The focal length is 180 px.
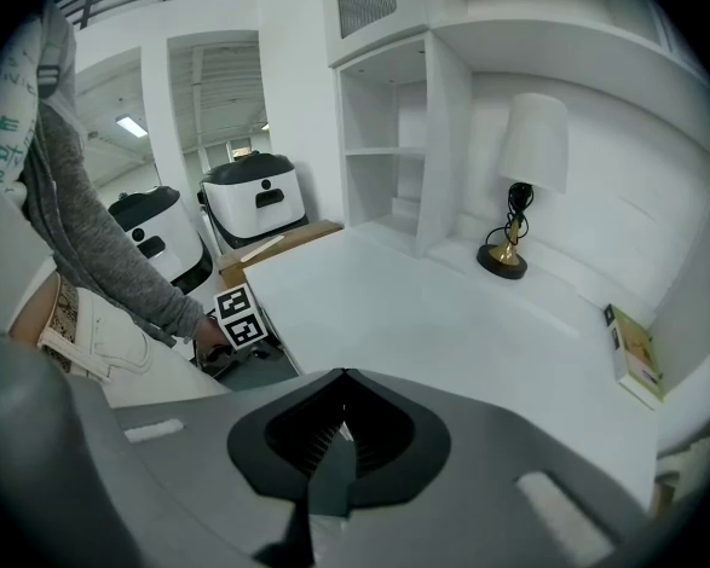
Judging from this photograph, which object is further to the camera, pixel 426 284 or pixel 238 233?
pixel 238 233

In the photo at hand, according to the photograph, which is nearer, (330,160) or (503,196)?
(503,196)

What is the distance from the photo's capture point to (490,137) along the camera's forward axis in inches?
13.47

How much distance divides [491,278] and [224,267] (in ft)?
2.866

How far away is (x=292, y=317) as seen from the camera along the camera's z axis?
1.025 feet

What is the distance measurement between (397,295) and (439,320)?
93 millimetres

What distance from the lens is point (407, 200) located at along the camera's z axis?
636 millimetres

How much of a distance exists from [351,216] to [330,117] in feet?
2.004

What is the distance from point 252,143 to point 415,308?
641.8 centimetres

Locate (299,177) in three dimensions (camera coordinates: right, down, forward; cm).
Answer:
(-39.6, -77.0, 116.5)

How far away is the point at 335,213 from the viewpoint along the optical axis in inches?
40.71

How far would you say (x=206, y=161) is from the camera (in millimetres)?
3577

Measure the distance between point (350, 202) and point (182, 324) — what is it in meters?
0.530

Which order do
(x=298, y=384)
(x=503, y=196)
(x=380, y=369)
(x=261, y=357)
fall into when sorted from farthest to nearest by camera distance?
(x=503, y=196), (x=261, y=357), (x=380, y=369), (x=298, y=384)

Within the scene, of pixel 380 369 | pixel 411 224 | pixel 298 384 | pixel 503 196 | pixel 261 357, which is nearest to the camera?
pixel 298 384

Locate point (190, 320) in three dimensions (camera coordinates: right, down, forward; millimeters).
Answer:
(-254, 58, 221)

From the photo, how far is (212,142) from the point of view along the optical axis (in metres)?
3.511

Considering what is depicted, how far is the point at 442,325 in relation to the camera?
11.23 inches

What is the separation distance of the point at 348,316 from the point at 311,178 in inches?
42.60

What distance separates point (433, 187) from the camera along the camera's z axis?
0.354 metres

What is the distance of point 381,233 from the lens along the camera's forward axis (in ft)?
1.823

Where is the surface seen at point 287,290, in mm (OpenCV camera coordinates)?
(-143, 14, 372)

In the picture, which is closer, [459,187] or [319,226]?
[459,187]
